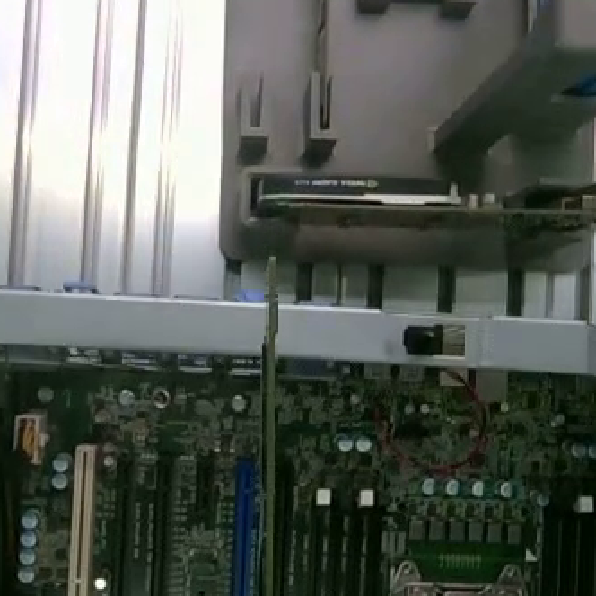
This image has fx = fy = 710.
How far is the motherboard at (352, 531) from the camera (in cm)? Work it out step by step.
Actual span ≈ 27.1 cm
Endpoints: (18, 534), (538, 530)
Span in the image = sqrt((538 - 18)^2 + (534 - 530)^2) = 520 px
Depth = focal length * actual span / span in the image = 710 * 27.1 / 520 = 37.0 cm
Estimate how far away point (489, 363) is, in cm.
22.3
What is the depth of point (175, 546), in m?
0.366
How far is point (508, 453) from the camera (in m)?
0.374
